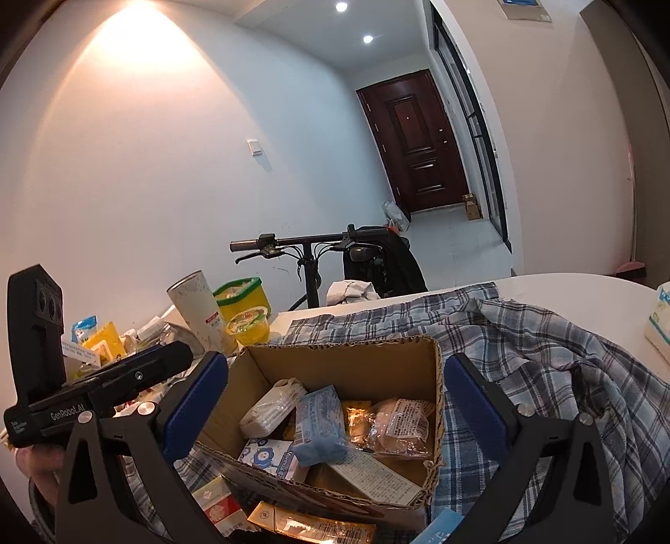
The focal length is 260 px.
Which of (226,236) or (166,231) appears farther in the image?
(226,236)

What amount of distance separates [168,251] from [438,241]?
252.4cm

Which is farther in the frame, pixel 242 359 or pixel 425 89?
pixel 425 89

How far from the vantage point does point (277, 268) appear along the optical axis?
1.303 meters

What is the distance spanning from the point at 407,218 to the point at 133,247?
3.498 meters

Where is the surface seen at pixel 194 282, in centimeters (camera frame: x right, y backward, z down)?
(-24.8, -41.3, 0.5)

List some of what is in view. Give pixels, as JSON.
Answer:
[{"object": "white worktop", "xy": [586, 289]}]

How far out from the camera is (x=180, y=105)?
787mm

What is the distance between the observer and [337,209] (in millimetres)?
2007

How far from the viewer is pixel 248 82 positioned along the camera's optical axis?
117.5cm

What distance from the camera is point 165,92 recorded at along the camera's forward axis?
0.704 metres

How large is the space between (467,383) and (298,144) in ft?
6.033

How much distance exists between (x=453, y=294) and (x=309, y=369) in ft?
0.898

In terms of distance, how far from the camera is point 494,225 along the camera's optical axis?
7.785 ft

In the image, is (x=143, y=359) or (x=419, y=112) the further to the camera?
(x=419, y=112)

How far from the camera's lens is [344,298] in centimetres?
96.5

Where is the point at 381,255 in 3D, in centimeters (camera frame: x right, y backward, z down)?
(20.9, -112.2, -11.0)

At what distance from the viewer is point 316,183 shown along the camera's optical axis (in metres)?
1.764
